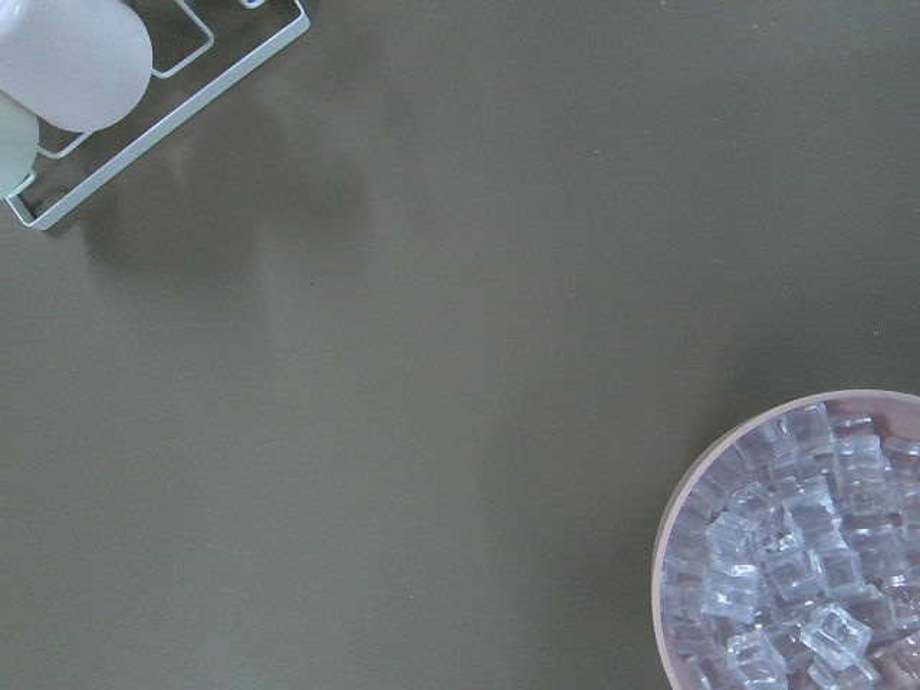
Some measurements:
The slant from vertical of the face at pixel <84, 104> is 11°.
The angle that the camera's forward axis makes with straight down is 4°.
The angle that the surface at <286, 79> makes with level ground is 0°.
